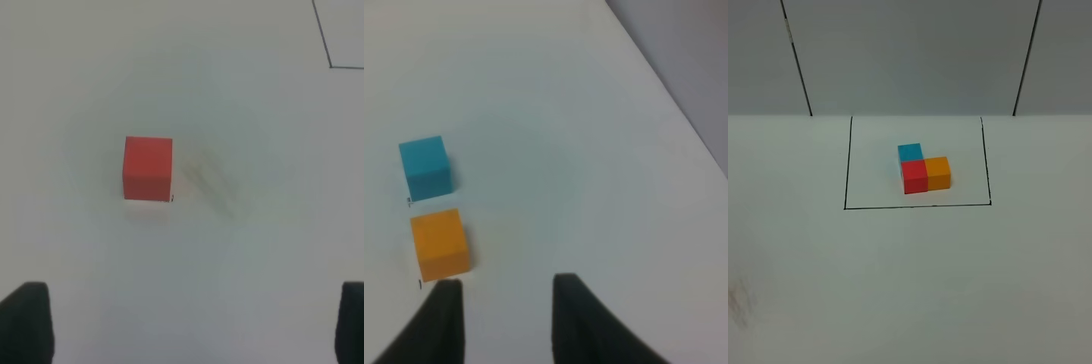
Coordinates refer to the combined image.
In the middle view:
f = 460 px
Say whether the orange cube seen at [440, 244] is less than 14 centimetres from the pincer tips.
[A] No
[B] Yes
A
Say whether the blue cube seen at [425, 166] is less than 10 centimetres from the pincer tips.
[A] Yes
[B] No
B
